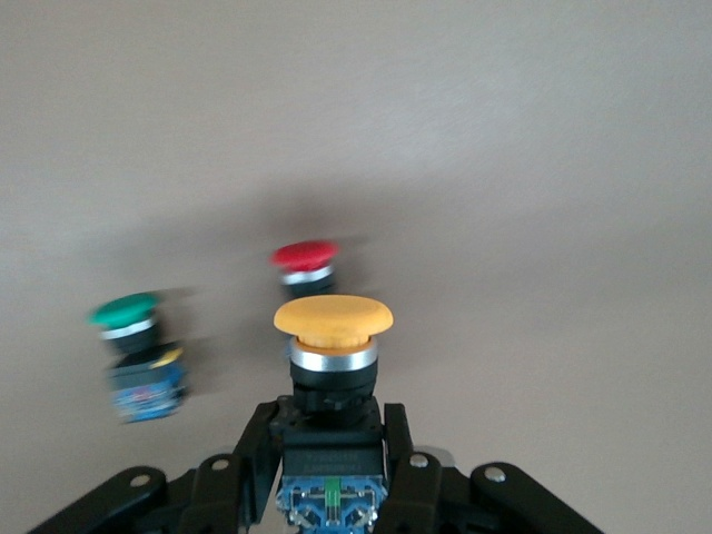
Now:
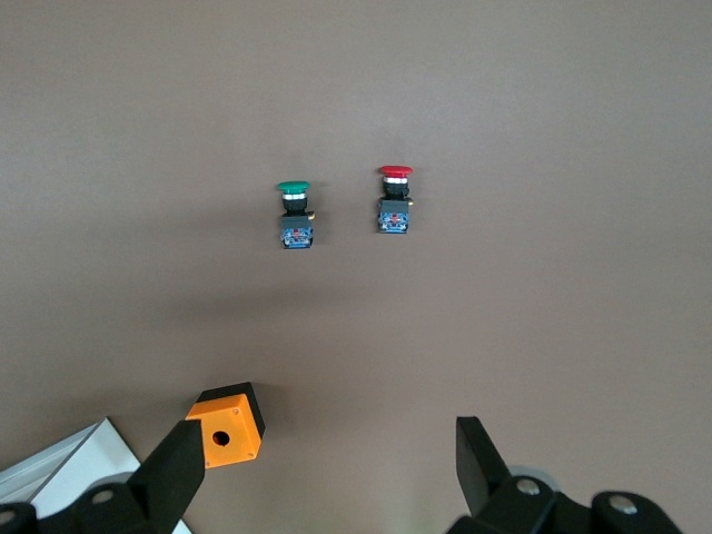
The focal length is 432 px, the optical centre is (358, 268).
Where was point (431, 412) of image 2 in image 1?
out of view
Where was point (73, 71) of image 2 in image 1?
out of view
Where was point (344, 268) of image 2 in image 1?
hidden
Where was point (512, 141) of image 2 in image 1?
[526, 161]
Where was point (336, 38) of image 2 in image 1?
[151, 22]
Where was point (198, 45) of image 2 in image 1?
out of view
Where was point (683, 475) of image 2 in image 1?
out of view
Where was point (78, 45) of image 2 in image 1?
out of view
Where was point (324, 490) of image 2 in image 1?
out of view
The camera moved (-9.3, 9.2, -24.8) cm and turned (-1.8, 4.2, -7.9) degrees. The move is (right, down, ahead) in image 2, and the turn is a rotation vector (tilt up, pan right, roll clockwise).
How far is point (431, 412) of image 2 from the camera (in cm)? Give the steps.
In image 1: out of view, so can't triangulate
Depth by eye ≈ 61.0 cm
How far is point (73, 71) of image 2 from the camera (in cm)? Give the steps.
In image 1: out of view, so can't triangulate
Depth by eye ≈ 49.1 cm
